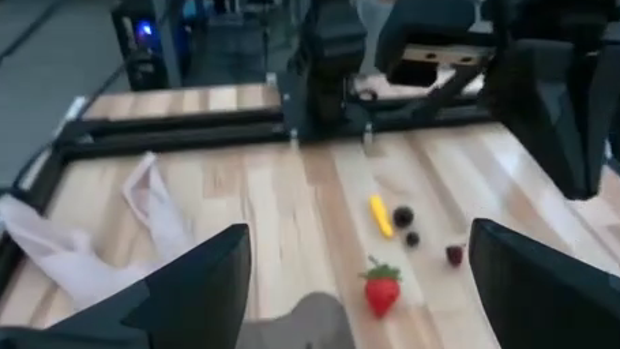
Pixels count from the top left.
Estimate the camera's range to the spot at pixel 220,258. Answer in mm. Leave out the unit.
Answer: 84
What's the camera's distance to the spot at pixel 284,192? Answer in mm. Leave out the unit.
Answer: 550
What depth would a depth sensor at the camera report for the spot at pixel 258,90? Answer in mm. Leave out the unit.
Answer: 755
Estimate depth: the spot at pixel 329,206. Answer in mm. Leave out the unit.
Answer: 531
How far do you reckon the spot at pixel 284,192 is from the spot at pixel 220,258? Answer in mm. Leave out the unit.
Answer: 466
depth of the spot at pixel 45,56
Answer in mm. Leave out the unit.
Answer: 2885
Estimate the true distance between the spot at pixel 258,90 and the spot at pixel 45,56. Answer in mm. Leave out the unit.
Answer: 2765
